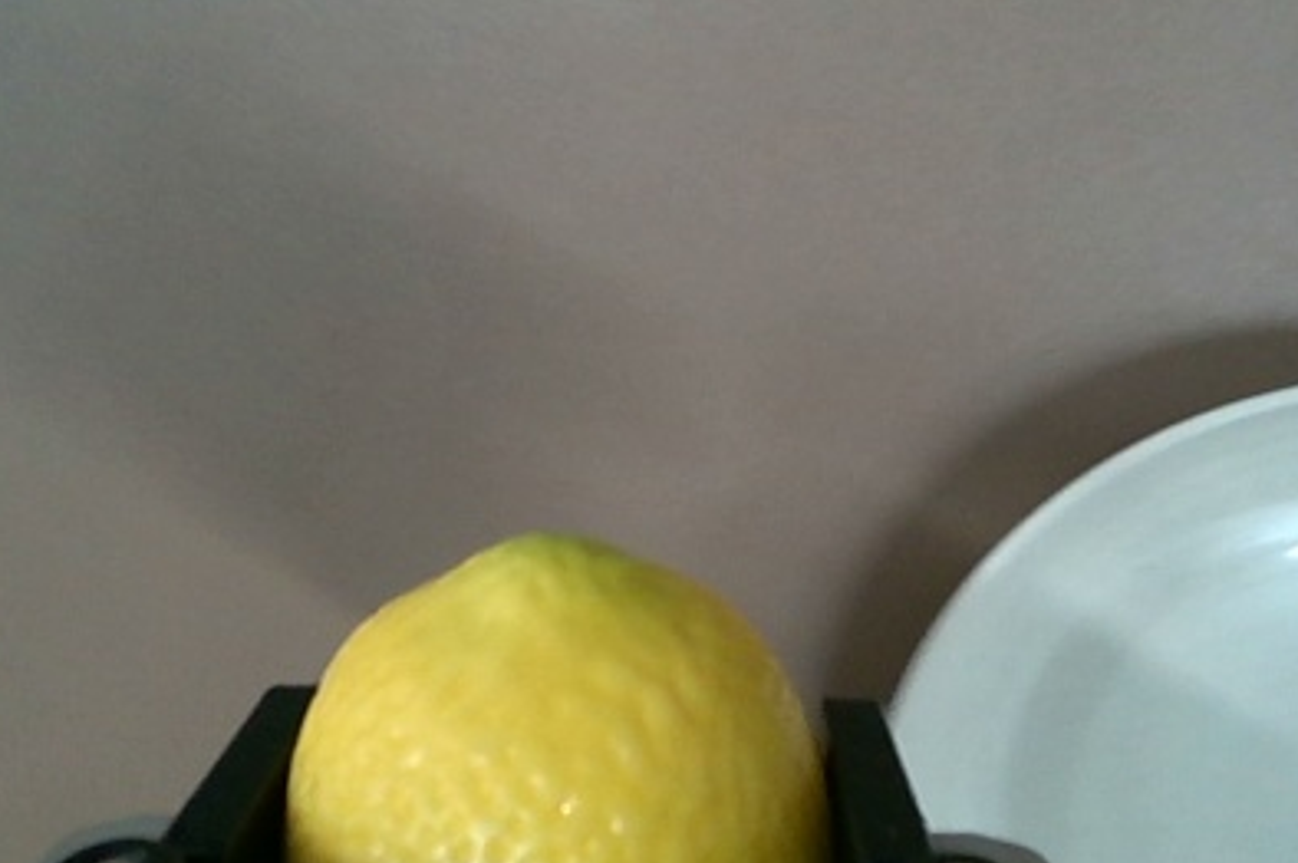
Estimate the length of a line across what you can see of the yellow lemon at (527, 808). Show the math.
Real span: about 5.6 cm
Edge pixels: (288, 808), (825, 808)
Apparent span = 825 - 288 = 537 px
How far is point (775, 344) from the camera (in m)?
0.269
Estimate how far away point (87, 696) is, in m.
0.304
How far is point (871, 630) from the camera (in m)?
0.275
